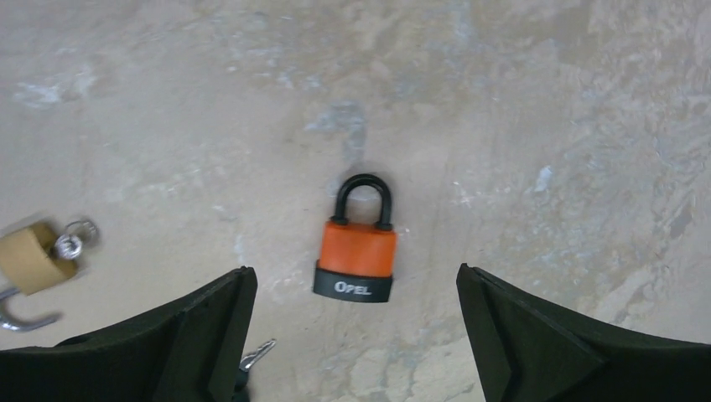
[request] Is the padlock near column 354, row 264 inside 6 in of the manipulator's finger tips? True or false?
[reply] true
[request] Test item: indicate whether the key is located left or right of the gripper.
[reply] left
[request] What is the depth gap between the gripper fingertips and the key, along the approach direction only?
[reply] ~0.6 in
